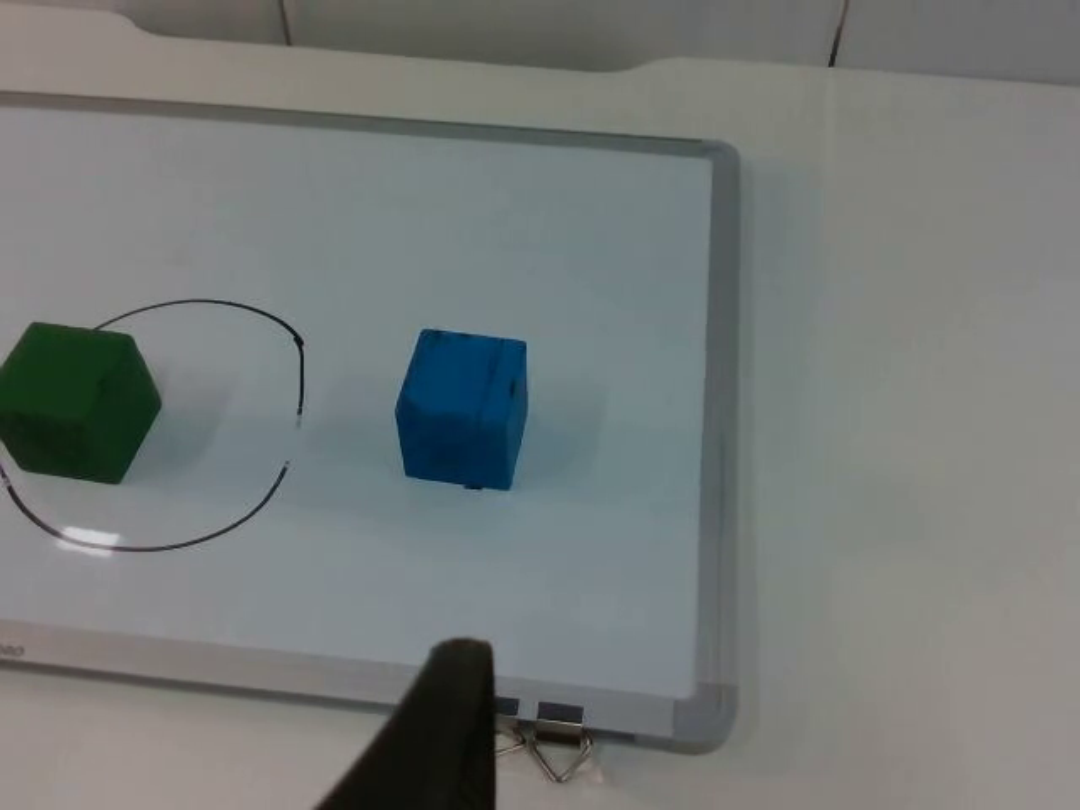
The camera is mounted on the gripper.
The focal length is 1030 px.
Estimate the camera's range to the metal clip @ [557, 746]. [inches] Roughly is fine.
approx. 16 in

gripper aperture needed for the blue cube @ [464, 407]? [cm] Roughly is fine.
approx. 6 cm

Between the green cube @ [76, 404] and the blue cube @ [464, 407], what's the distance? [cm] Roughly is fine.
approx. 16 cm

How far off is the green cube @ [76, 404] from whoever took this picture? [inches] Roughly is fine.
approx. 17 in

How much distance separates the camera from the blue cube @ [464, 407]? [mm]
approx. 432 mm

